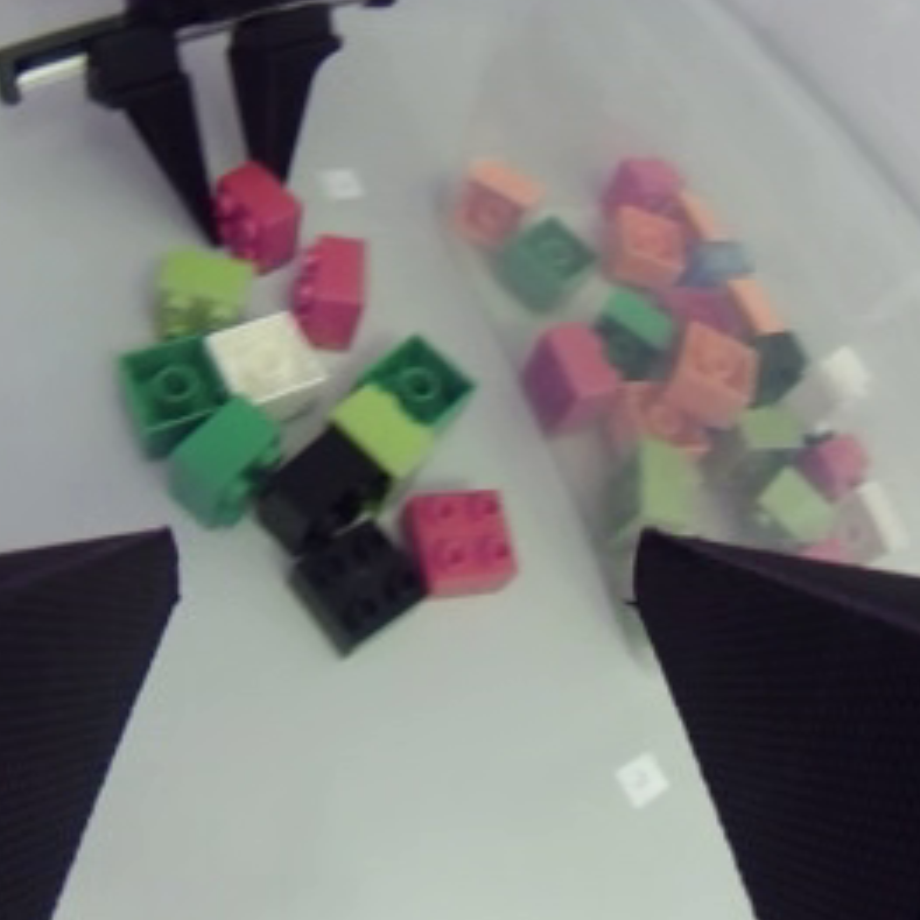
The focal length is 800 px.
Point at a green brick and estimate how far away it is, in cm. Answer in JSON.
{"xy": [225, 456], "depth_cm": 23.6}
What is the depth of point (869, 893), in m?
0.045
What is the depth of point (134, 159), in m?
0.342
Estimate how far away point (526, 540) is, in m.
0.282
